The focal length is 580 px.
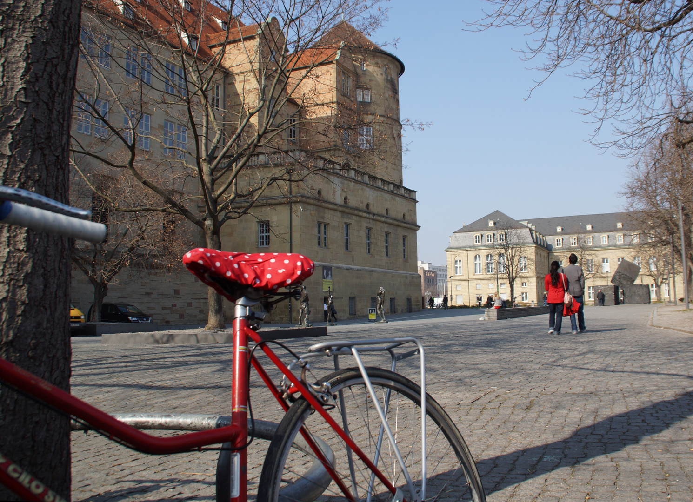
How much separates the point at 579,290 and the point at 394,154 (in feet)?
28.7

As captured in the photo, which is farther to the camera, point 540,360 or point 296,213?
point 296,213

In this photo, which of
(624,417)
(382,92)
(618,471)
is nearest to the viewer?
(618,471)

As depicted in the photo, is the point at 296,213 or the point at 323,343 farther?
the point at 296,213

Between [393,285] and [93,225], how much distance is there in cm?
4421

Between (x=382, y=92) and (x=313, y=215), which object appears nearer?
(x=313, y=215)

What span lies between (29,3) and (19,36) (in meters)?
0.16

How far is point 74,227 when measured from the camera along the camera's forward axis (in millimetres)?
1136

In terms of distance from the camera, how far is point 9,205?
112 centimetres

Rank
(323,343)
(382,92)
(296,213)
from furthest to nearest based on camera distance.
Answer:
(382,92) → (296,213) → (323,343)

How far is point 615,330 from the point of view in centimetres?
1611

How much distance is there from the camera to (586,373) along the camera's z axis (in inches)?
299

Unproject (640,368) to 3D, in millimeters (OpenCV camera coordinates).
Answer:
(4003, 1604, 7922)

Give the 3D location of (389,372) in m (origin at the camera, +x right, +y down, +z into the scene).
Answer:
(0.17, 0.48, 2.29)

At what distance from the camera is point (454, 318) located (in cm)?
3266

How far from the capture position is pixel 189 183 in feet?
116

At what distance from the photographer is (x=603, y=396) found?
5.96 metres

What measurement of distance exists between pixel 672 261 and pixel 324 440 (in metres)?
44.3

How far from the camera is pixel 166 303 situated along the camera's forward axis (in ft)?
112

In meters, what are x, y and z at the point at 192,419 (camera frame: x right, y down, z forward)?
(-0.59, 0.65, 2.23)

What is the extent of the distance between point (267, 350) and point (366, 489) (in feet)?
2.53

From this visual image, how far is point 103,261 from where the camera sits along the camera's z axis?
25.1m

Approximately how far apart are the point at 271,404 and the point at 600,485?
332cm
